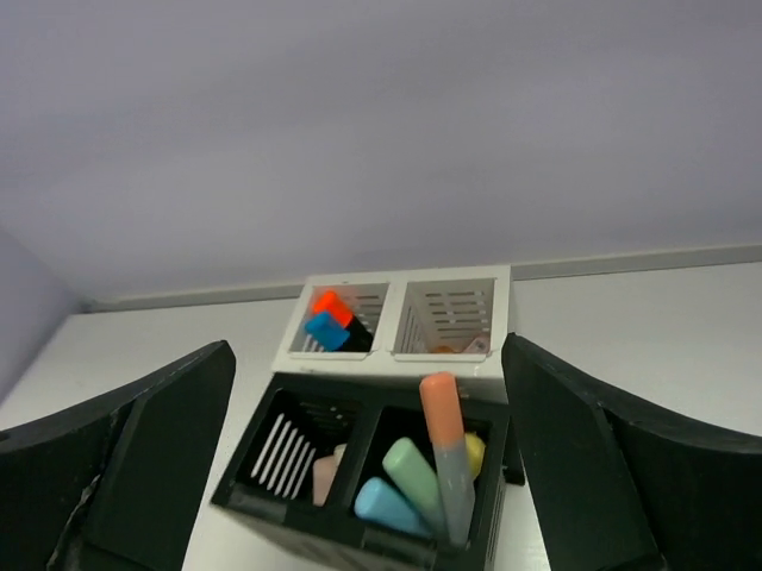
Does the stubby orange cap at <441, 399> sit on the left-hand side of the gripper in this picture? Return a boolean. False
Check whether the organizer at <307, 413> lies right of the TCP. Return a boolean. False
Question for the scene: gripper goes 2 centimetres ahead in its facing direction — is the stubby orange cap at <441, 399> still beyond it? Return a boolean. True
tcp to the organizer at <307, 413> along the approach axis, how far Roughly 89 millimetres.
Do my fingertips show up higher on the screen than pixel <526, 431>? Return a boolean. True.
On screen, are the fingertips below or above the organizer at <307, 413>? Above.
